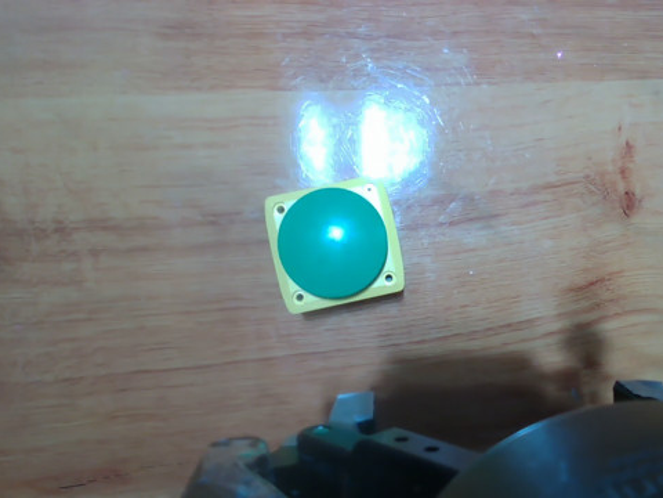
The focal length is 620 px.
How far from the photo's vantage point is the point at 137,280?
444mm

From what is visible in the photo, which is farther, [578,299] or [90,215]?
[90,215]

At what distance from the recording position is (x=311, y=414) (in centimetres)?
43.6

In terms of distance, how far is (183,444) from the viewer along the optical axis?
1.455 ft

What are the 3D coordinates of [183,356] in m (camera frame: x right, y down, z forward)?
(-0.102, 0.074, 0.443)

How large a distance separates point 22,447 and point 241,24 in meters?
0.328

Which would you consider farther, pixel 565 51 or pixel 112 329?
pixel 112 329

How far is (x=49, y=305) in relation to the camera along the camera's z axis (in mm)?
449

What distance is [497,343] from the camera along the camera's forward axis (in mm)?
424

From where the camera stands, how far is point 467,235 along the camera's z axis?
0.425 m

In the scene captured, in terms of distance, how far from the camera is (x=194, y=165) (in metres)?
0.440

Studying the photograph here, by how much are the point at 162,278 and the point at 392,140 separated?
185 mm

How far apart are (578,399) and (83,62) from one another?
40.9cm

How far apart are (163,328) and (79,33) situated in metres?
0.209

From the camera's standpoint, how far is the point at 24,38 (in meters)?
0.447

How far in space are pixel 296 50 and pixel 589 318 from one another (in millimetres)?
272

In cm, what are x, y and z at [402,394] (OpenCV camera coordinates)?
(4.9, 10.1, 43.0)

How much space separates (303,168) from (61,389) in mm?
226

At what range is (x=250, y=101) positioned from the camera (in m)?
0.435

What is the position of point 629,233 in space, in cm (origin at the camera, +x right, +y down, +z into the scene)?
(20.4, -1.1, 41.5)
